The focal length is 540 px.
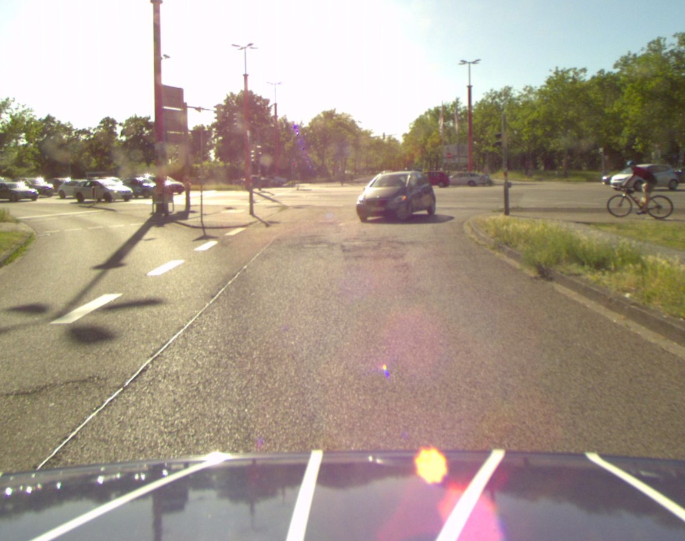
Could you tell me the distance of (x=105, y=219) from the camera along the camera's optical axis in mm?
22428

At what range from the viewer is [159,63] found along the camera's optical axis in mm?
23684

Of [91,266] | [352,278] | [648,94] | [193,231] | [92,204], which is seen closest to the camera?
[352,278]

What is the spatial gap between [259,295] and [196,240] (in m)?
7.21

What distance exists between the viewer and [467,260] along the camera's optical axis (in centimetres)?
985

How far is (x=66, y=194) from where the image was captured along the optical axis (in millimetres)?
41122

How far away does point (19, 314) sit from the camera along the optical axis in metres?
7.06

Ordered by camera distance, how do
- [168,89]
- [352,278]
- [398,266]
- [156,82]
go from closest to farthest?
[352,278] → [398,266] → [156,82] → [168,89]

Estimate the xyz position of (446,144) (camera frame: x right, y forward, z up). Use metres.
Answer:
(12.45, 63.97, 15.37)

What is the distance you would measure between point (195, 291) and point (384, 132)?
55.3 meters

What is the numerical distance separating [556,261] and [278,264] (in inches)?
192

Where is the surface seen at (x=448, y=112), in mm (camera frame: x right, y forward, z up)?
(13641, 67697, 20546)

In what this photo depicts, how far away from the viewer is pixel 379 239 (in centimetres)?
1335

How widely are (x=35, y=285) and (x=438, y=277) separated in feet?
21.9

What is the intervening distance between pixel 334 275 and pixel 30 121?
2582 inches

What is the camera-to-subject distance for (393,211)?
58.8 ft

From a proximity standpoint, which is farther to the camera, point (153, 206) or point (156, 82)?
point (153, 206)

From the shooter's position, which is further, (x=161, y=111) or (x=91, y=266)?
(x=161, y=111)

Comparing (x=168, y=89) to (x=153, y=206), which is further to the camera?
(x=153, y=206)

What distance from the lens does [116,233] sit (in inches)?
662

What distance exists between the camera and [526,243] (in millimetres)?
9825

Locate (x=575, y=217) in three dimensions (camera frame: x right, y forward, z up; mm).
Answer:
(7850, 18534, 1902)

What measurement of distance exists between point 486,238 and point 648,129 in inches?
2452
